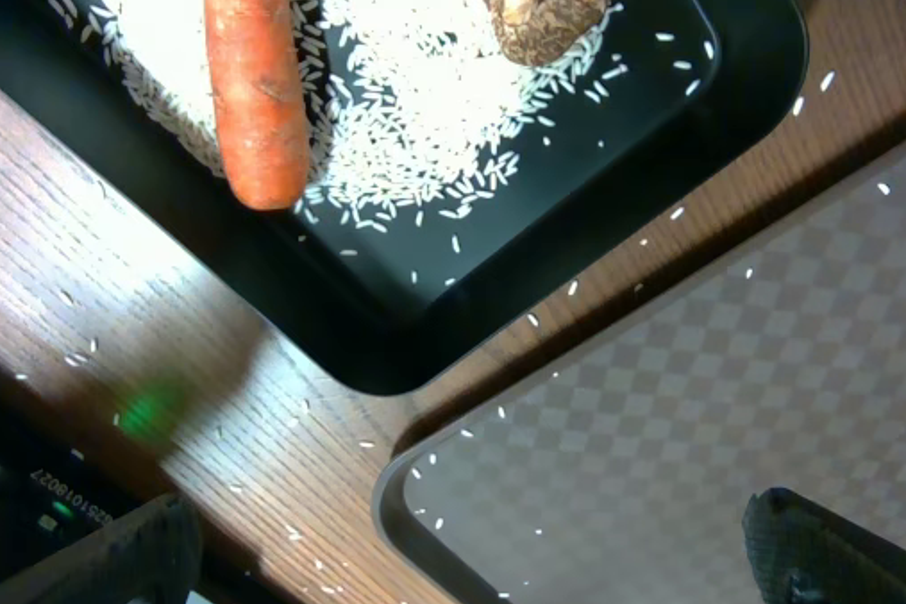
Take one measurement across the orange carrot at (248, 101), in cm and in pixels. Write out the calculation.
Physical span: about 2.6 cm
Edges: (215, 105), (300, 95)
Span in pixels = sqrt((300 - 215)^2 + (105 - 95)^2) = 86 px
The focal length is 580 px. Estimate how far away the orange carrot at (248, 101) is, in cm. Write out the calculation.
Depth = focal length * physical span / span in pixels = 580 * 2.6 / 86 = 17.5 cm
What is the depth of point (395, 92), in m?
0.201
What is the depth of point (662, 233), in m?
0.231
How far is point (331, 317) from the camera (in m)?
0.229
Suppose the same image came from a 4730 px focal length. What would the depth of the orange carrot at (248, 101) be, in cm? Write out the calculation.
Depth = focal length * physical span / span in pixels = 4730 * 2.6 / 86 = 143.0 cm
